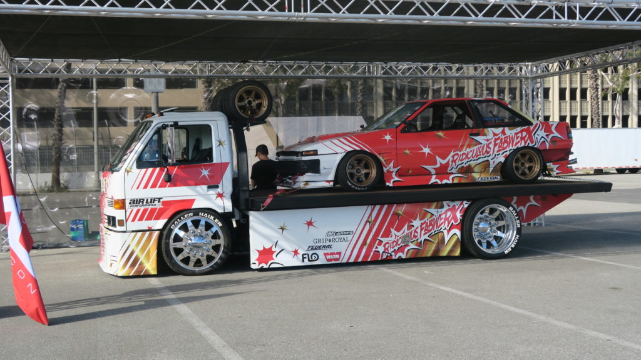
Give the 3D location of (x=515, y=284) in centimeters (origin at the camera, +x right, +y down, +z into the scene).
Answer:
(243, 130, 832)

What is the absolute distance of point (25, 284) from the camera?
22.0 feet

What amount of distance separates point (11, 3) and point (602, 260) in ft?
30.4

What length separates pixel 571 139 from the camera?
35.4ft

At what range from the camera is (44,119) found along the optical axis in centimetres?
1418

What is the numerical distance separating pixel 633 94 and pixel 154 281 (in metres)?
57.4

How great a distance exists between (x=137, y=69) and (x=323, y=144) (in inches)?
233

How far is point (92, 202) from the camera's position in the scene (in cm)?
1439

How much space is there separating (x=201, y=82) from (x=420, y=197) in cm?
705

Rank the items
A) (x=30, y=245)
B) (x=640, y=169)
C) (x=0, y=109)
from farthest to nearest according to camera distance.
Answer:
(x=640, y=169) → (x=0, y=109) → (x=30, y=245)

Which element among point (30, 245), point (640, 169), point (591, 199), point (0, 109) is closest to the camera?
point (30, 245)

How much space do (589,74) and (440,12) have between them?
1547 inches

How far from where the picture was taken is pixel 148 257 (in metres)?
9.08

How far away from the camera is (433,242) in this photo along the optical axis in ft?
33.1

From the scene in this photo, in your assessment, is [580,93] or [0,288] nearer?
[0,288]

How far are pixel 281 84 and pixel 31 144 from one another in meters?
5.51

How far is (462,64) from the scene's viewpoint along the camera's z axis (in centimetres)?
1565

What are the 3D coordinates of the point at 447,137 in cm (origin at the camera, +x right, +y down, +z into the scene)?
(192, -64, 1011)

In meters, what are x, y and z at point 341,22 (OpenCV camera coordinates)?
(0.31, -2.36, 10.01)

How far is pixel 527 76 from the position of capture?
612 inches

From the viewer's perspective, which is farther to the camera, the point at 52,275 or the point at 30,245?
the point at 52,275

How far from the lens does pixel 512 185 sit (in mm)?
10297

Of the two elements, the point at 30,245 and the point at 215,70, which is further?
the point at 215,70
